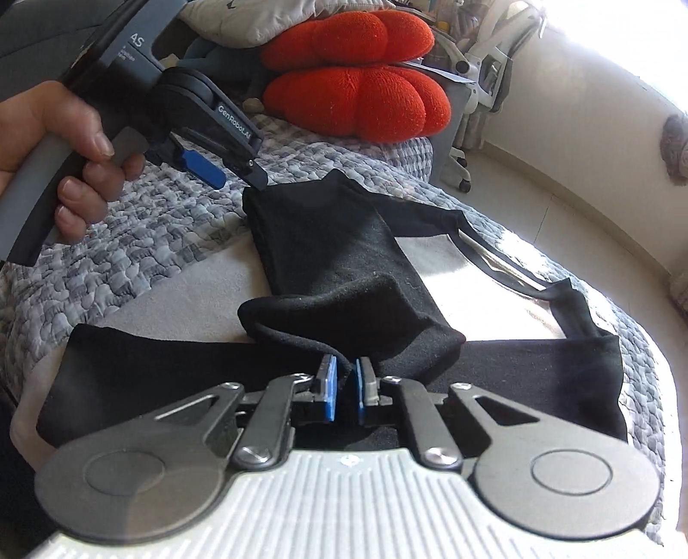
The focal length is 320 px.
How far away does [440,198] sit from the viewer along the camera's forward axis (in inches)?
15.72

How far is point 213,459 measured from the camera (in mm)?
52

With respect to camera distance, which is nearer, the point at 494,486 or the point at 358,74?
the point at 494,486

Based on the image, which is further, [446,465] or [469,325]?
[469,325]

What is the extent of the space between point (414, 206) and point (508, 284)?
0.137 m

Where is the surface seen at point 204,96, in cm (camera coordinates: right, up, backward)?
(-7.9, 10.4, -14.2)

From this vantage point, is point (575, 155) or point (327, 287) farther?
point (575, 155)

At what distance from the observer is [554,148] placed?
161.4 cm

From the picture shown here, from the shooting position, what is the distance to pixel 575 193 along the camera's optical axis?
1.650 metres

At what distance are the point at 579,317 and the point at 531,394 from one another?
5.13 inches

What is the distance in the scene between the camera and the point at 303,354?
0.164 meters

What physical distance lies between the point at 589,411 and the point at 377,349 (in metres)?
0.180

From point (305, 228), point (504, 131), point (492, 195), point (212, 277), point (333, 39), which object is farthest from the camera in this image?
point (504, 131)

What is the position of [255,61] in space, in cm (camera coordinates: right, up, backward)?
(-20.4, 49.9, -56.5)

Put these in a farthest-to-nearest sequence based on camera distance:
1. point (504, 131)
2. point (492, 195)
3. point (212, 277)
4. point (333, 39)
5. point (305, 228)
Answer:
point (504, 131) → point (492, 195) → point (333, 39) → point (305, 228) → point (212, 277)

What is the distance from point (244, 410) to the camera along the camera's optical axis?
0.270ft

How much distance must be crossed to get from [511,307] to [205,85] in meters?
0.283

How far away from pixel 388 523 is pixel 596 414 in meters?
0.241

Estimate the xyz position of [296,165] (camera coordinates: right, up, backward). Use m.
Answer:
(-0.064, 0.151, -0.380)

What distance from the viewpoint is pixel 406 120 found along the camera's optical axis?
455 millimetres

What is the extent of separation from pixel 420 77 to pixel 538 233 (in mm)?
1091

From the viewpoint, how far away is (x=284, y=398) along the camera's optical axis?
82mm

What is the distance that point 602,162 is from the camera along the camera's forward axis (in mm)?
1426
